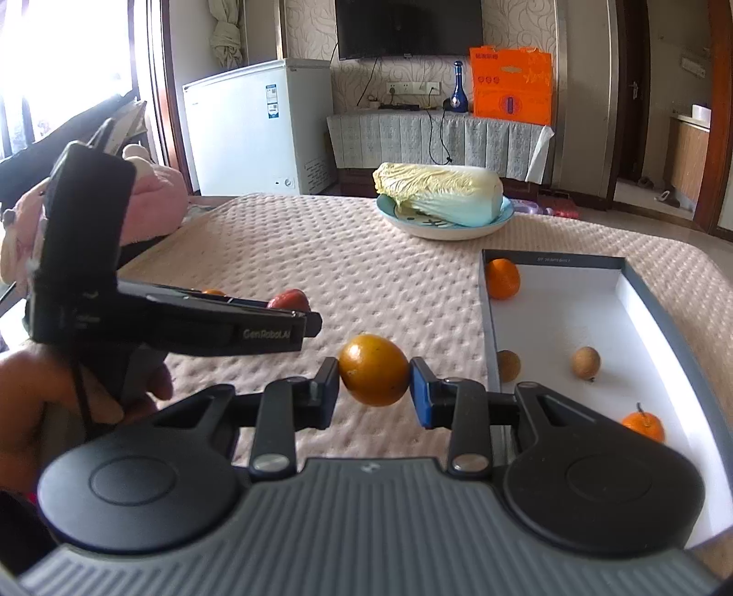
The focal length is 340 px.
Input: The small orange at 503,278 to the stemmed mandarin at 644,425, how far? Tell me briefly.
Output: ~18.8 centimetres
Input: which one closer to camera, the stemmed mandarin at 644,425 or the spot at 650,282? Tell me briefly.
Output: The stemmed mandarin at 644,425 is in front.
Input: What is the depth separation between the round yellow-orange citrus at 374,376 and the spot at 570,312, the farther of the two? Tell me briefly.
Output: The spot at 570,312 is 16.7 centimetres farther back.
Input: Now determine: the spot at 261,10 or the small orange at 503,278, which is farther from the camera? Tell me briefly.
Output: My answer is the spot at 261,10.
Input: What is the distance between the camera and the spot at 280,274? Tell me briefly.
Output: Maybe 38.9 centimetres.
